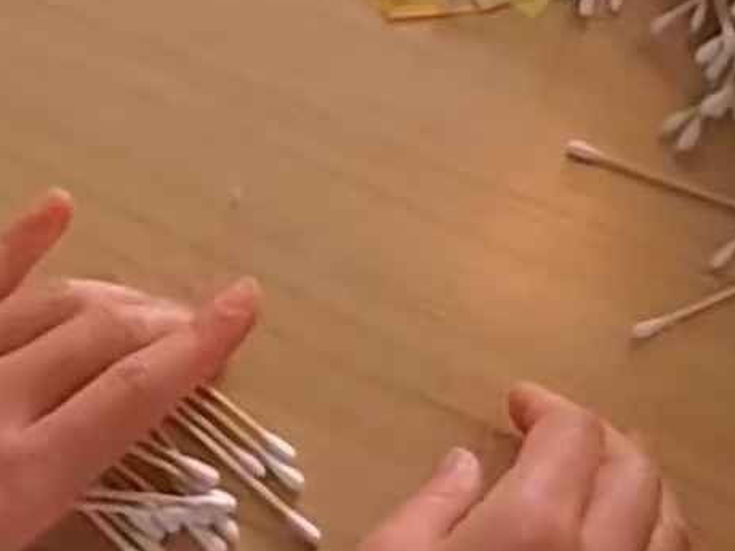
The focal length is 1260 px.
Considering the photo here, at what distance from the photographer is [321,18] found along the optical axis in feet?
1.480

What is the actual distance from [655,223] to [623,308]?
0.114 feet

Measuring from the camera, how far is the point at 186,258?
41.0 centimetres

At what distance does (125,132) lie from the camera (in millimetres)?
431

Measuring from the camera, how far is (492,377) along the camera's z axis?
388 mm

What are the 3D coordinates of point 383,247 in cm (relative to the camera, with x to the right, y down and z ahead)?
(0.6, -0.9, 41.2)

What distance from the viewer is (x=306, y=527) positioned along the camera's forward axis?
0.366m

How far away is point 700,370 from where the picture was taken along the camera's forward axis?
392mm

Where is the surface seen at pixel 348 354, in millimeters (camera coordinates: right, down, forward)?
(-5, 25, 395)

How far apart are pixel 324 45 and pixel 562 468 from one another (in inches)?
7.82

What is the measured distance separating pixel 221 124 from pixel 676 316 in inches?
6.45

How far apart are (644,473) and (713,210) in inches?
4.70

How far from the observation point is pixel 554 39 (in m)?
0.450

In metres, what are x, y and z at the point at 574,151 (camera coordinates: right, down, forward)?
(0.071, -0.042, 0.427)

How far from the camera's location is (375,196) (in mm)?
420

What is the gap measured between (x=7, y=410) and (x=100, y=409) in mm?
22

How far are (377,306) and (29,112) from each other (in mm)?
133

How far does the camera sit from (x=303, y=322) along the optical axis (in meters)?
0.400
